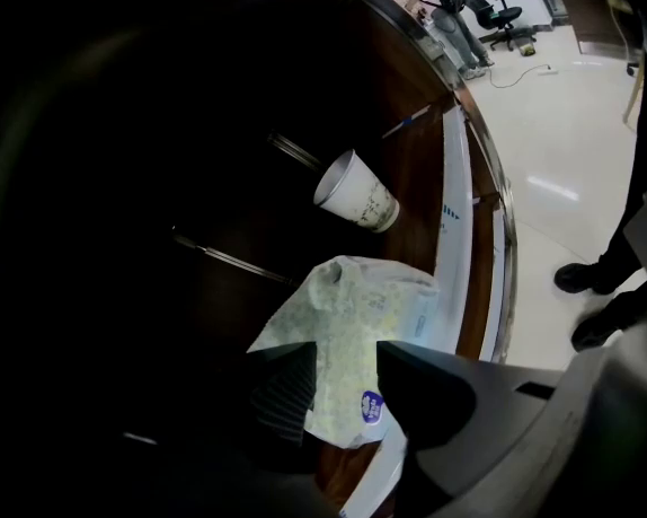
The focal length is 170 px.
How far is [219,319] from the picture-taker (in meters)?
0.34

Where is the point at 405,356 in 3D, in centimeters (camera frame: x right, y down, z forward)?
(3.6, 4.4, 6.5)

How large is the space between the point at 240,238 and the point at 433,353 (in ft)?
1.30

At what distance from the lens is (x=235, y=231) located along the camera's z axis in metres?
0.36

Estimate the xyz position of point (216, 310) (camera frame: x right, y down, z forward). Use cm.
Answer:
(-24.0, 11.5, 34.3)

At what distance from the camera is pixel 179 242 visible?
30.5 centimetres

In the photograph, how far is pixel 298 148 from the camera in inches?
16.75

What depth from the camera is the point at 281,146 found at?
40.3 centimetres

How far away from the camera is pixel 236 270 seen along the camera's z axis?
36.3 cm

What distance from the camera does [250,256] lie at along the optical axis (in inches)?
14.83

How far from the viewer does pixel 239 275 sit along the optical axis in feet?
1.20
